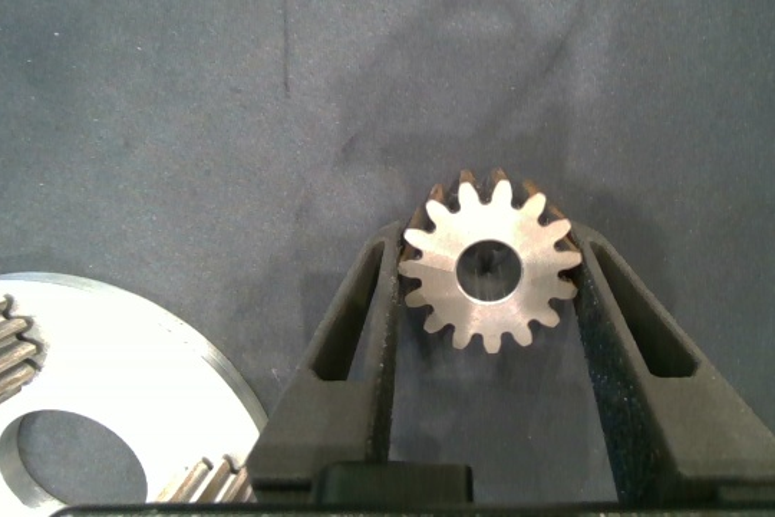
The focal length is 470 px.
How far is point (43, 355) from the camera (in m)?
0.141
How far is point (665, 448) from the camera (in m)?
0.066
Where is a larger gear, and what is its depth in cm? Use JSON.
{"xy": [495, 230], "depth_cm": 10.7}
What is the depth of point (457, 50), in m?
0.116
